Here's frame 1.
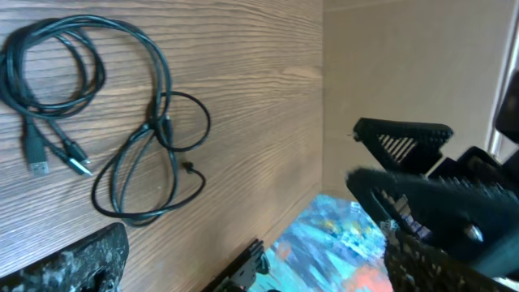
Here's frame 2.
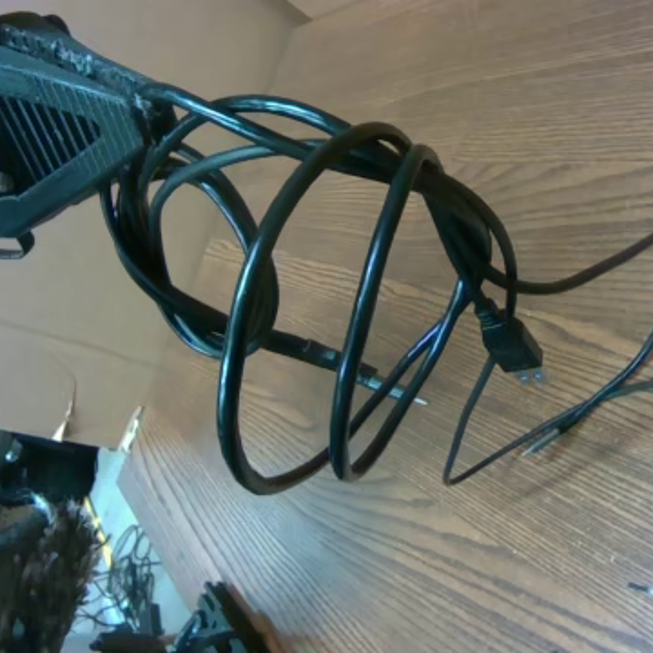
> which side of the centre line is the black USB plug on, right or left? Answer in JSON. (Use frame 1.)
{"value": "left"}
